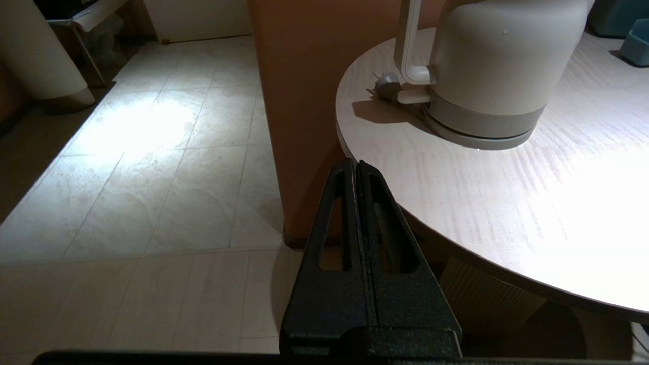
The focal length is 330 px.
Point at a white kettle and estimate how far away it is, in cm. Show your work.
Pixel: (505, 39)
Opposite edges: (401, 74), (561, 74)
Size in pixels = 561 - 401 = 160 px
Actual size ≈ 16.5 cm
Distance = focal length · actual size / size in pixels = 330 · 16.5 / 160 = 34.0 cm
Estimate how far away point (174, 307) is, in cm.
109.7
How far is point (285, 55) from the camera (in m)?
0.731
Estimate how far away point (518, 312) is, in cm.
79.3
